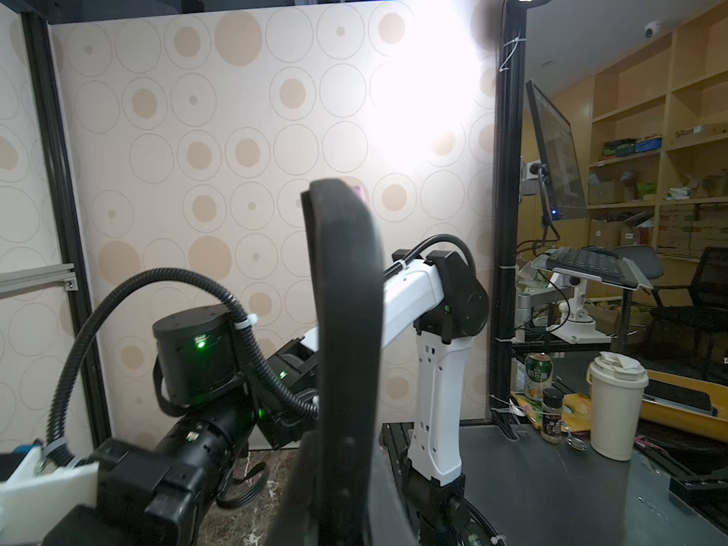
deeper of the spot at pixel x=427, y=294 and the spot at pixel x=278, y=19	spot at pixel x=278, y=19
the spot at pixel x=272, y=136 camera range (millimetres)	681
depth reading for the spot at pixel x=508, y=442 (millimetres)	740
the spot at pixel x=191, y=245 distance to camera (millimetres)	697
the spot at pixel x=579, y=274 z-depth (millimetres)	656
3D dist the spot at pixel x=508, y=442 to the spot at pixel x=191, y=245 (millimetres)	860
depth at the spot at pixel x=304, y=137 (millimetres)	688
